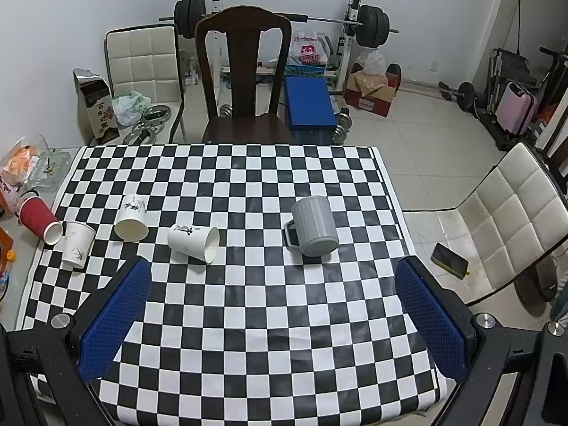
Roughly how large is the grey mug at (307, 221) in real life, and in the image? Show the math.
Real size ~ 13.3 cm
Endpoints: (302, 198), (317, 262)
Apparent size = sqrt((317 - 302)**2 + (262 - 198)**2) = 66 px
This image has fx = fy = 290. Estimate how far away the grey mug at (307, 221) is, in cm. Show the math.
Depth = focal length * real size / apparent size = 290 * 13.3 / 66 = 58.4 cm
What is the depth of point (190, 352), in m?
0.414
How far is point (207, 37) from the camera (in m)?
2.056
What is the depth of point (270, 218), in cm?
61.9
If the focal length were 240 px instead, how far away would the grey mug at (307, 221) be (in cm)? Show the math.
Depth = focal length * real size / apparent size = 240 * 13.3 / 66 = 48.4 cm
